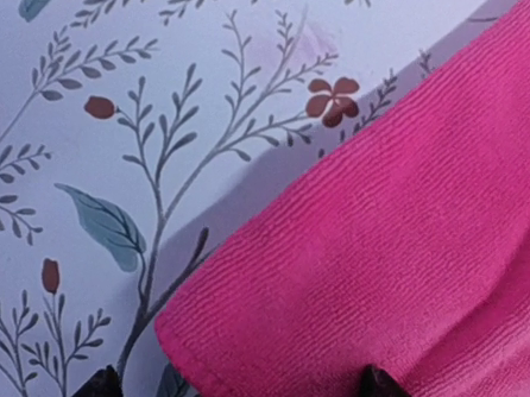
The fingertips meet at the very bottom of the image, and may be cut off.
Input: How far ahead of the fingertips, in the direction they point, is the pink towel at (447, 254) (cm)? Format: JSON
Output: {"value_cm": 1.1}
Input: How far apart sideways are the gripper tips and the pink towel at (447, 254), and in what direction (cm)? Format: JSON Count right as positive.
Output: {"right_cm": 5.0}
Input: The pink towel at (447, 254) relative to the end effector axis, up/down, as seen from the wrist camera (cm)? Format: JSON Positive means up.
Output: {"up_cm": 3.4}
